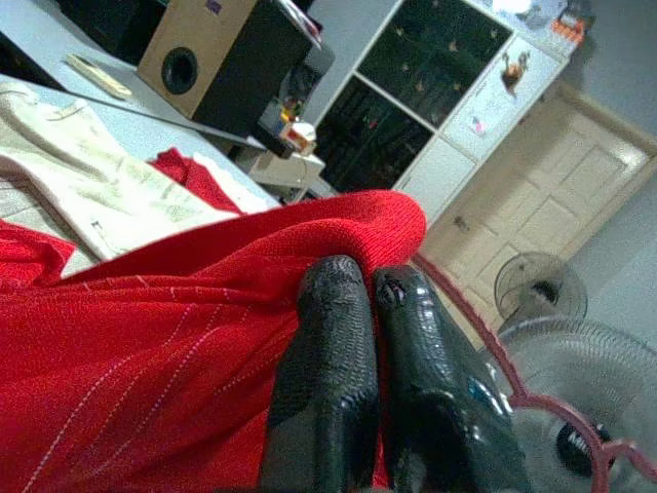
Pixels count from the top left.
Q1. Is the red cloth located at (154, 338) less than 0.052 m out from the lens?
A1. No

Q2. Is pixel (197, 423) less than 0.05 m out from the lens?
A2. No

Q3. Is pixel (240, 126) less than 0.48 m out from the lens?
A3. No

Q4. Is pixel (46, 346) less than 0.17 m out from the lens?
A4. Yes

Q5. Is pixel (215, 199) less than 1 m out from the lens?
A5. Yes

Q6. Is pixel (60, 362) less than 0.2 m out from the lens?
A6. Yes

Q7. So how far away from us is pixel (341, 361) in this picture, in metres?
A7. Estimated at 0.06 m.

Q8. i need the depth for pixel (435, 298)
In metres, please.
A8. The depth is 0.08 m.

